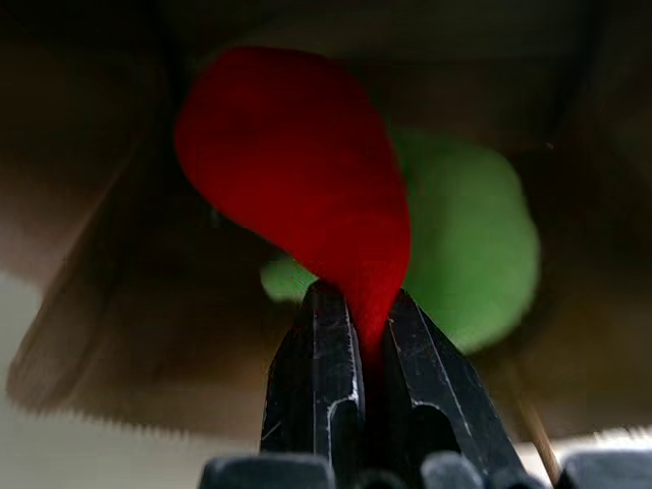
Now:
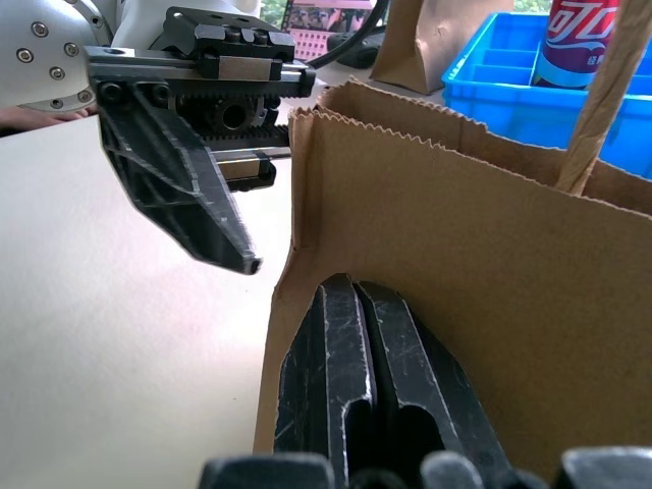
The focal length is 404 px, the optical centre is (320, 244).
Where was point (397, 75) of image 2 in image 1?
out of view
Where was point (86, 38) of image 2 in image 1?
out of view
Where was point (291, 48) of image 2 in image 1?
out of view
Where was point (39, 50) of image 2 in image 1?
out of view
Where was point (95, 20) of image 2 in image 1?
out of view
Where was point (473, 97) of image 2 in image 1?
out of view
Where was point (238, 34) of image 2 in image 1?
out of view
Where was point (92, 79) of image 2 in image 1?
out of view
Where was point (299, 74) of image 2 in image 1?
out of view
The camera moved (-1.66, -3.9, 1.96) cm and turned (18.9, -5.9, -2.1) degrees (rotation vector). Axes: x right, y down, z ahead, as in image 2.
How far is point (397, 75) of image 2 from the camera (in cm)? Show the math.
Same point in image 1: out of view, so can't triangulate
Depth ≈ 55.0 cm
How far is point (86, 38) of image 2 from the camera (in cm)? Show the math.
Same point in image 1: out of view, so can't triangulate
Depth ≈ 17.1 cm
